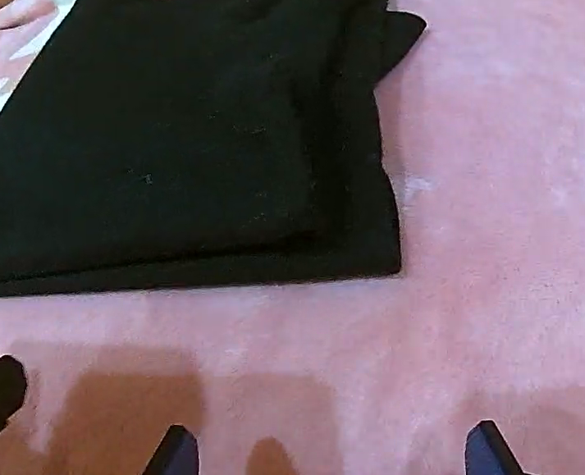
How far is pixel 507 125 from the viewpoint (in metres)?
0.211

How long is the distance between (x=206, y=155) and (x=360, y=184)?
5.5 cm

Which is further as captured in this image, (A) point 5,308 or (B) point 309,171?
(A) point 5,308

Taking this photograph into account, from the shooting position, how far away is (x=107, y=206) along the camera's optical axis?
179mm

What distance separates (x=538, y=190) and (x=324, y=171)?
86 mm

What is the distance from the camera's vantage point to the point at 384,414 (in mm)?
137

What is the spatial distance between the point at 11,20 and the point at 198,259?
17.76 inches

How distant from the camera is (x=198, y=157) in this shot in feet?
0.582

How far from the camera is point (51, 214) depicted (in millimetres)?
185

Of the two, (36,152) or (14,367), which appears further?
(36,152)

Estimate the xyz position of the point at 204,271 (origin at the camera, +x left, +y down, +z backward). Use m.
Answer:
(0.031, 0.011, -0.175)

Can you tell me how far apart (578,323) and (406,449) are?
6.9 cm

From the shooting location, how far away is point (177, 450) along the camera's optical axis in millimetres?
99

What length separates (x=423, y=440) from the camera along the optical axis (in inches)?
5.10

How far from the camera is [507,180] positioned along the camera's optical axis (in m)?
0.188

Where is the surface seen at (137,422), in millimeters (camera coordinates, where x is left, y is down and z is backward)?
(51, 58, -150)

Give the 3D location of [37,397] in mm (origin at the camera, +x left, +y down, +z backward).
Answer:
(96, 55, -164)

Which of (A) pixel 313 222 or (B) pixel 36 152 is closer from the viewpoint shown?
(A) pixel 313 222

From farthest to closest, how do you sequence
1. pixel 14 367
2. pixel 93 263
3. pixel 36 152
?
pixel 36 152 → pixel 93 263 → pixel 14 367

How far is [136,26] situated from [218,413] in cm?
24.0

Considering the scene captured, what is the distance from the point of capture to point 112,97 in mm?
220

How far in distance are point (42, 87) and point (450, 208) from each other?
0.216 m

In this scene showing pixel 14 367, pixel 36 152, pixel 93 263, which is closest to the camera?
pixel 14 367
